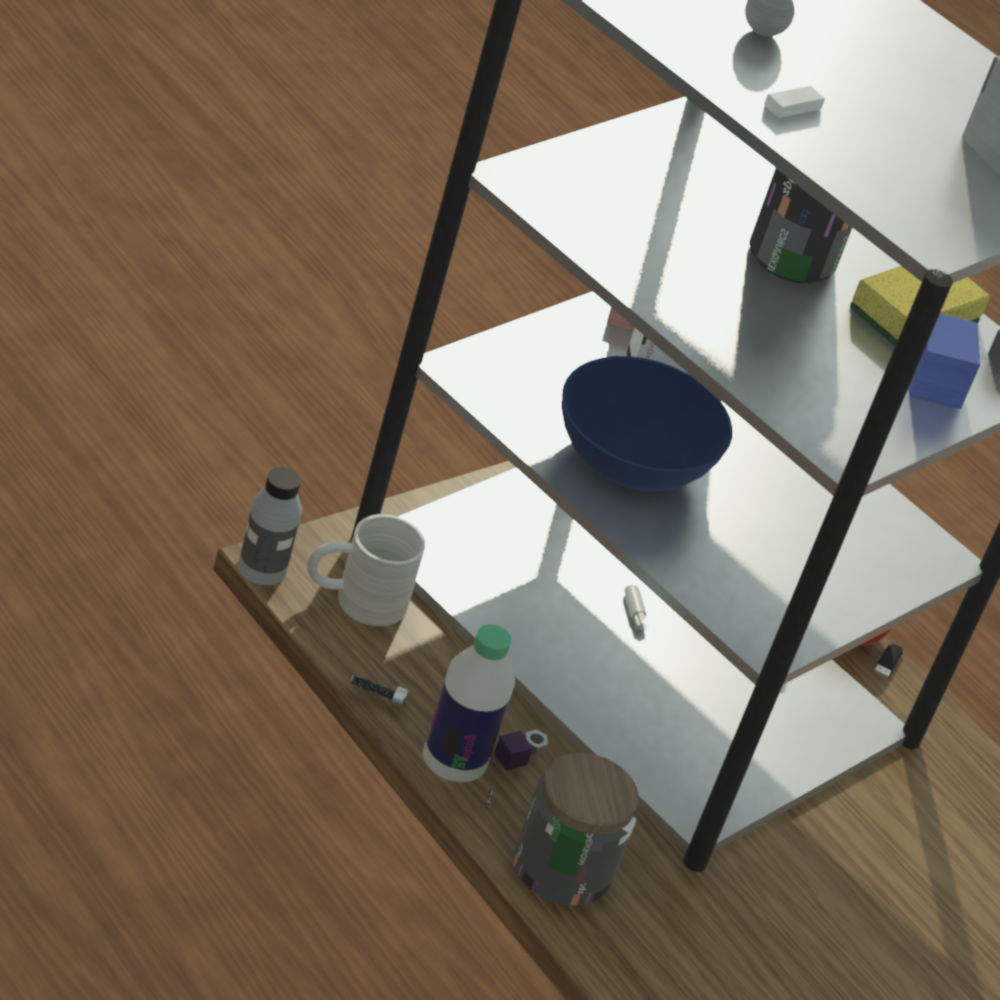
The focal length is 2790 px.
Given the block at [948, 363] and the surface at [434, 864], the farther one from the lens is the surface at [434, 864].
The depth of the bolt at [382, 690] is 2.46 m.
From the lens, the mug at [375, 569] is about 2.50 m away.
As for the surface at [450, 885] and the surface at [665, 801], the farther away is the surface at [450, 885].
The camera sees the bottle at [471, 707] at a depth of 2.36 m.
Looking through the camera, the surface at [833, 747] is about 2.55 m away.
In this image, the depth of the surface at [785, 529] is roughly 2.43 m.
